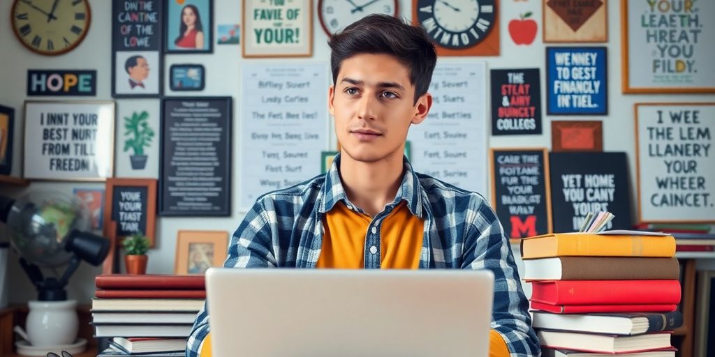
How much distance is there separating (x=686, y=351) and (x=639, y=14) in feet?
4.11

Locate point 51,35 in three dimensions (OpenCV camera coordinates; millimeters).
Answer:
(-1167, -544, 2760)

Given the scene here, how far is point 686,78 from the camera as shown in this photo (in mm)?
2752

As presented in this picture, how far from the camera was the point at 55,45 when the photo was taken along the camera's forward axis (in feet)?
9.04

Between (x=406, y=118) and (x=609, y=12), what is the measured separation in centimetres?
163

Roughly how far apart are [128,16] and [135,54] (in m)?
0.15

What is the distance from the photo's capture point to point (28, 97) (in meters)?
2.76

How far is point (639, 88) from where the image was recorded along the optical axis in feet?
8.97

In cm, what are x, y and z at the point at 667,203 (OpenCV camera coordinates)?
(116, 10, 271)

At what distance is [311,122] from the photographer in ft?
8.99

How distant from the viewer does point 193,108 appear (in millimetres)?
2744

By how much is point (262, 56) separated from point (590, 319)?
1819 mm

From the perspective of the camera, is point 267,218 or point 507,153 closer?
point 267,218

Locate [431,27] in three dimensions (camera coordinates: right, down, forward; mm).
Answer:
(282, -573, 2746)

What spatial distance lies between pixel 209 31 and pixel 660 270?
1.96 meters

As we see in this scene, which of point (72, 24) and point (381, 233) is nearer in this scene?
point (381, 233)

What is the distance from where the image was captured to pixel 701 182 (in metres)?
2.72

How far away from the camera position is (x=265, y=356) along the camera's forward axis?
82 centimetres

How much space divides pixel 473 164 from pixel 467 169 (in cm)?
3

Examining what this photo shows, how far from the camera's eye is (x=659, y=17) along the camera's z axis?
2766 mm

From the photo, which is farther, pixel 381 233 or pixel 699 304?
pixel 699 304
